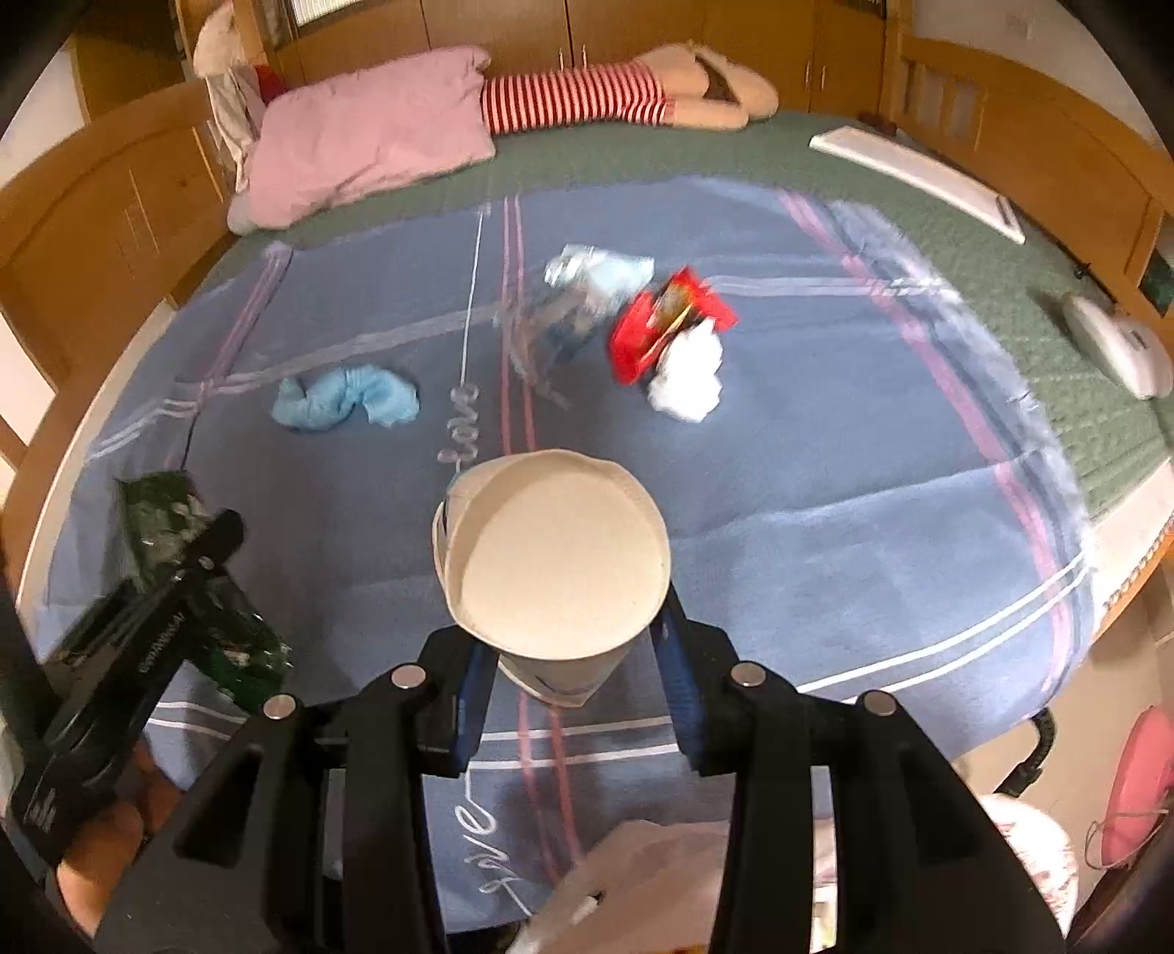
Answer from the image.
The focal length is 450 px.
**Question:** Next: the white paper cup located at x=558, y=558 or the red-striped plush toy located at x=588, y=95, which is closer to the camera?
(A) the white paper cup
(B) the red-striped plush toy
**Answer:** A

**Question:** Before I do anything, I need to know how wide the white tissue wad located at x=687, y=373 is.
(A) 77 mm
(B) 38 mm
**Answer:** B

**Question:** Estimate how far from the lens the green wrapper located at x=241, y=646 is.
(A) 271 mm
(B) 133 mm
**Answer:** B

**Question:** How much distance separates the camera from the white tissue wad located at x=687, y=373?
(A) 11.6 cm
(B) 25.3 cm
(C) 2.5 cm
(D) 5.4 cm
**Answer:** B

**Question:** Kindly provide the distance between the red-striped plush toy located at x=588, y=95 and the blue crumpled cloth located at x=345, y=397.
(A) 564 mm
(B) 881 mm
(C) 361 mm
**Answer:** B

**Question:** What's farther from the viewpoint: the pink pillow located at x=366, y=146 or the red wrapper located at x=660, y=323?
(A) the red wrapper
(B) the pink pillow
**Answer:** B

